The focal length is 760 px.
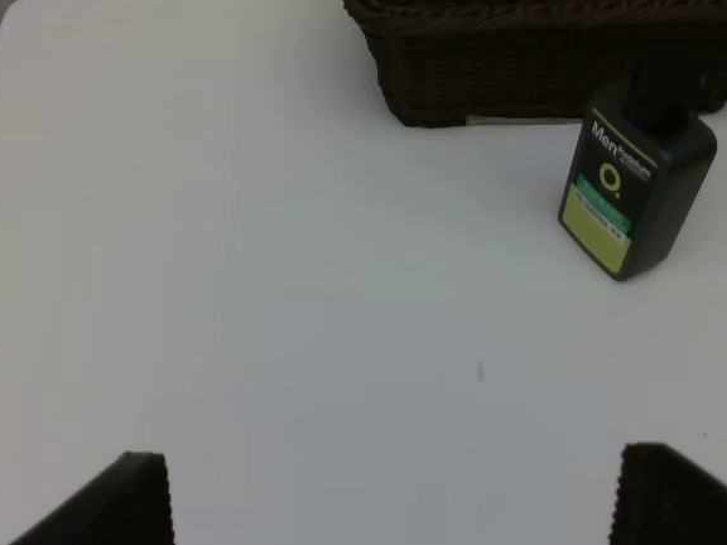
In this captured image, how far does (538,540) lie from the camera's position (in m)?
0.342

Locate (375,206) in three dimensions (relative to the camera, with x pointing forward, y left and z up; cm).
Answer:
(47.8, -0.8, 4.1)

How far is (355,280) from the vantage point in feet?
1.446

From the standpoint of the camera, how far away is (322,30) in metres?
0.596

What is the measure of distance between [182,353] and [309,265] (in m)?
0.089

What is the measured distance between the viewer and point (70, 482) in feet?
1.196

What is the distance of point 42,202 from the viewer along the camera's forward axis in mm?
482

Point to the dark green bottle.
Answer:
(636,182)

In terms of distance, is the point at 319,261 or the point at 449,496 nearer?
the point at 449,496

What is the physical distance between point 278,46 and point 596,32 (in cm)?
24.3

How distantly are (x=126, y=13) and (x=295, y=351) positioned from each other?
353mm

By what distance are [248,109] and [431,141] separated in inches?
5.15

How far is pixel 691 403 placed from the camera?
15.18 inches

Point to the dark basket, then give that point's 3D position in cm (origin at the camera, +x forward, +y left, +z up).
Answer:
(554,54), at (46.7, -11.5, 13.1)

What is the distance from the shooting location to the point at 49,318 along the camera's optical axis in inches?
16.75

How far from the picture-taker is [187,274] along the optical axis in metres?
0.445

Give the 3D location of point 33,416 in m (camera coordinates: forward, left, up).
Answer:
(0.387, 0.165, -0.072)

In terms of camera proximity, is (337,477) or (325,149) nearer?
(337,477)

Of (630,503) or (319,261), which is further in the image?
(319,261)
